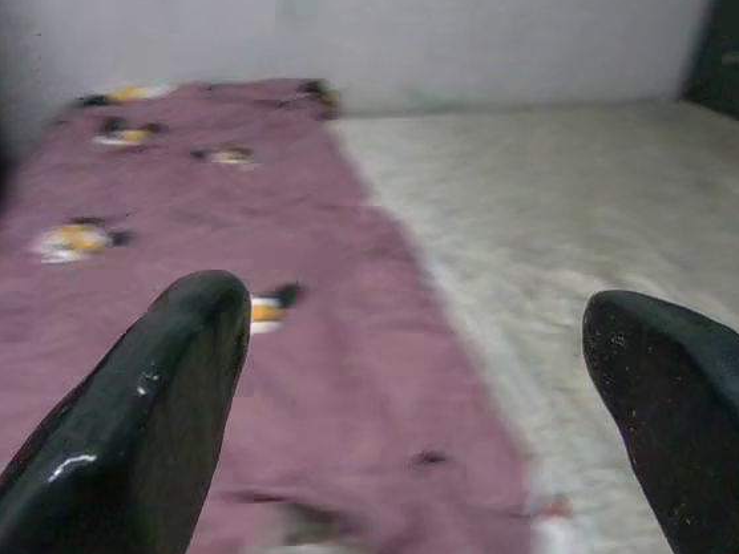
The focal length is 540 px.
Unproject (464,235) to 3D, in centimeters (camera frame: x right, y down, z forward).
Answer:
(16.0, -6.9, 89.4)

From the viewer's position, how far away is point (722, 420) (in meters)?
0.063

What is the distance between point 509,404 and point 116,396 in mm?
572

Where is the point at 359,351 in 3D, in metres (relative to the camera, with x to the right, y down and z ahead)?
(-0.011, 0.086, 0.627)

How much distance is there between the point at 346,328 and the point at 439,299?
0.151m

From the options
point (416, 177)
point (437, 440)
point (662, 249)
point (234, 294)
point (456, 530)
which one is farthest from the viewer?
point (416, 177)

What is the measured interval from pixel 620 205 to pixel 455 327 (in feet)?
1.693

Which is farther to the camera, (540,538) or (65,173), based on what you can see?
(65,173)

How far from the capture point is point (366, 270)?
2.505 feet

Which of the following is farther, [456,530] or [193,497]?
[456,530]

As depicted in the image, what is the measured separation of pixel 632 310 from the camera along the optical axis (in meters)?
0.085

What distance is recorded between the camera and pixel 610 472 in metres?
0.517

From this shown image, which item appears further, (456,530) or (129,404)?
(456,530)

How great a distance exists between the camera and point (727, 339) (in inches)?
2.85

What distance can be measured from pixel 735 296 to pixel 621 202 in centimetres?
30.8

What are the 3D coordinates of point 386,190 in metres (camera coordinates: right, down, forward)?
(0.033, -0.166, 1.030)

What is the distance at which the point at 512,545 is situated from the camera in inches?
16.64

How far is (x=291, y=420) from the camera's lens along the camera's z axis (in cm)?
54.3

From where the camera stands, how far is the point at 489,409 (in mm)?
542

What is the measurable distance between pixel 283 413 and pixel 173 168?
63.6 cm

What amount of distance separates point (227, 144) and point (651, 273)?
0.828m

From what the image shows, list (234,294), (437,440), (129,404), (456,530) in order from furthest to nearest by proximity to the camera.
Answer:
(437,440) → (456,530) → (234,294) → (129,404)

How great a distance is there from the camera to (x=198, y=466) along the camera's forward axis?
3.14 inches
